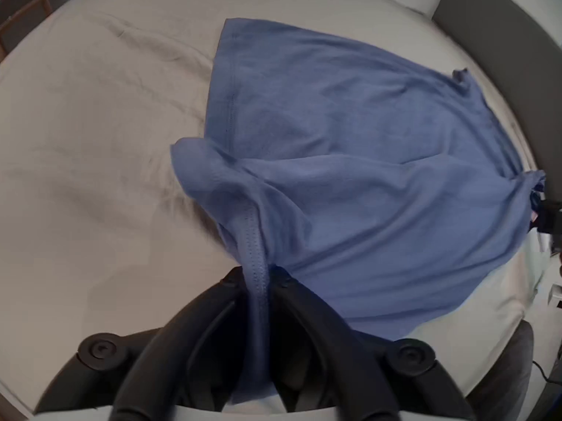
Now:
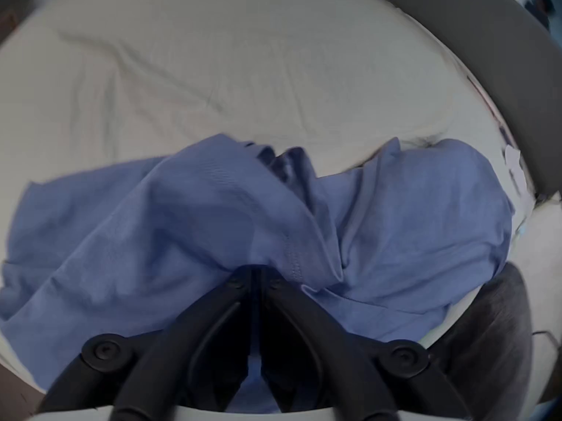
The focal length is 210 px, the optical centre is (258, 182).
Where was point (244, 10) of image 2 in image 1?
[366, 54]
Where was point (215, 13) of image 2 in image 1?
[341, 51]
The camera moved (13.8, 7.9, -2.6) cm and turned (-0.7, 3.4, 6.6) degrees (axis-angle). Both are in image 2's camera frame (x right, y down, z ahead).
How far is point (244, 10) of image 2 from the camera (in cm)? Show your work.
Same point in image 1: (366, 54)
Lens distortion: too large to triangulate
Depth by eye ~ 26.5 cm
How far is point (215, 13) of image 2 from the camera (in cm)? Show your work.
Same point in image 1: (341, 51)
Lens distortion: too large to triangulate
Depth by eye ~ 25.0 cm
